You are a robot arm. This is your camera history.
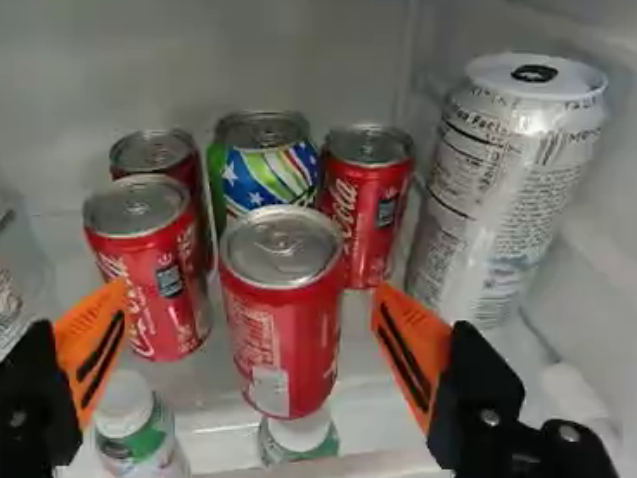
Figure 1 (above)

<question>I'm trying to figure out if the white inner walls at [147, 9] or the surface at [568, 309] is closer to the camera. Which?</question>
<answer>The surface at [568, 309].</answer>
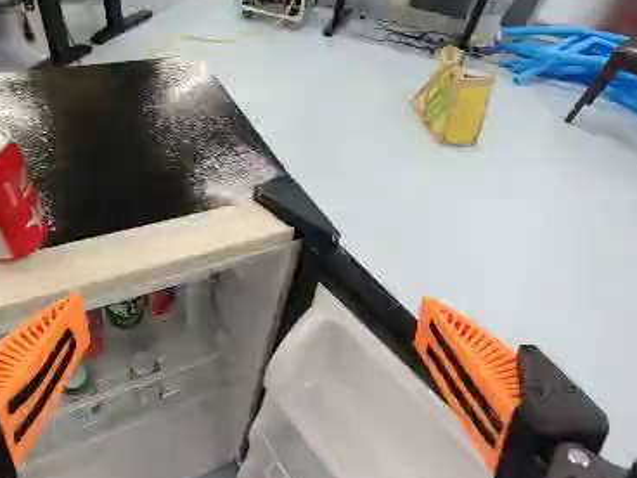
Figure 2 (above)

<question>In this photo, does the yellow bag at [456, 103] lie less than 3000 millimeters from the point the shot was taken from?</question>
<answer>Yep.</answer>
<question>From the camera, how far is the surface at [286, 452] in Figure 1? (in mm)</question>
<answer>261 millimeters.</answer>
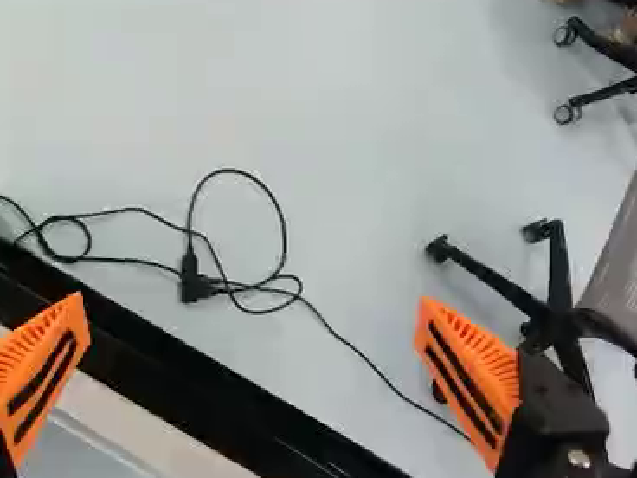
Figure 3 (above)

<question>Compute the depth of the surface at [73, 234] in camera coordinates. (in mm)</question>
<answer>965 millimeters.</answer>
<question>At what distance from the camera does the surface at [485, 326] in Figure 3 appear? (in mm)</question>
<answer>1251 millimeters.</answer>
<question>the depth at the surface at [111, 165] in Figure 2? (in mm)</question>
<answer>418 millimeters.</answer>
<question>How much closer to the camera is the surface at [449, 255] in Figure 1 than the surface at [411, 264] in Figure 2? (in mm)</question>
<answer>1322 millimeters.</answer>
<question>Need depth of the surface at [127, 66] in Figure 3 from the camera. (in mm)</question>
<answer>1150 millimeters.</answer>
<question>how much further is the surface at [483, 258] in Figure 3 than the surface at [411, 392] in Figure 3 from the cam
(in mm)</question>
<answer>197 millimeters.</answer>
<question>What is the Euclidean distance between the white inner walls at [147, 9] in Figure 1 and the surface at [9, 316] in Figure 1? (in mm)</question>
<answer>263 millimeters.</answer>
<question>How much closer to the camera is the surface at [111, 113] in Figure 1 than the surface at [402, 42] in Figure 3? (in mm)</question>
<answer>1157 millimeters.</answer>
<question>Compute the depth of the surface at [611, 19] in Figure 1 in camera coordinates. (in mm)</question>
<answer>198 millimeters.</answer>
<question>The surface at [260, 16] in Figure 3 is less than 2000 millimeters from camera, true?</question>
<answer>Yep.</answer>
